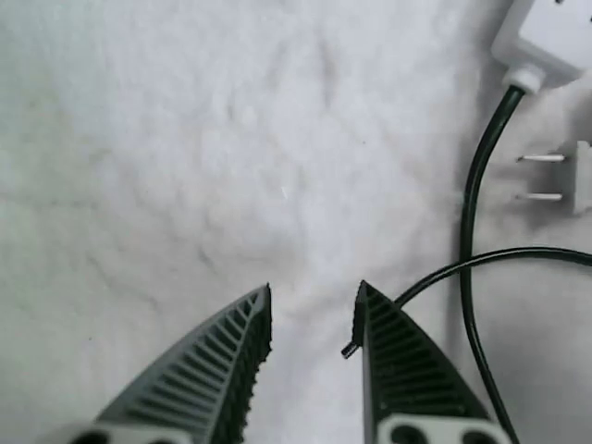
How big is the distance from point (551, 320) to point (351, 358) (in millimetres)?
73

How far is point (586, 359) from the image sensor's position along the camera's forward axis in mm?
150

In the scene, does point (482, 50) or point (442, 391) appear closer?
point (442, 391)

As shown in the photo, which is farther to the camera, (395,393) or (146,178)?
(146,178)

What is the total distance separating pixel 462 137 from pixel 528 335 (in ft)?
0.246

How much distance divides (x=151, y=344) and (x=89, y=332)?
25 mm

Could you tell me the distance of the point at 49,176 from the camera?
159 millimetres

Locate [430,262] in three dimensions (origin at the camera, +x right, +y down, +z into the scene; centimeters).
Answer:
(4.8, 1.5, 15.2)

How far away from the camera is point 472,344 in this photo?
14.6cm

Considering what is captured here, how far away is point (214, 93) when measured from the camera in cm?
15.4

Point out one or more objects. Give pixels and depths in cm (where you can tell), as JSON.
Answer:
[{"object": "loose plug", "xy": [583, 180]}, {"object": "white block", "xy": [545, 37], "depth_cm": 12.6}]

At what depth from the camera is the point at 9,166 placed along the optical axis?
160 mm

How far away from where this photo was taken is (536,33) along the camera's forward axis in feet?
0.415

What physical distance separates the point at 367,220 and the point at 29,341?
0.139m

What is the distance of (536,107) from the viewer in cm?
14.7

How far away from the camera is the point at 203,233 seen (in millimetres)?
157

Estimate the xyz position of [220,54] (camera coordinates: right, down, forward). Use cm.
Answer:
(-2.8, -6.1, 15.3)
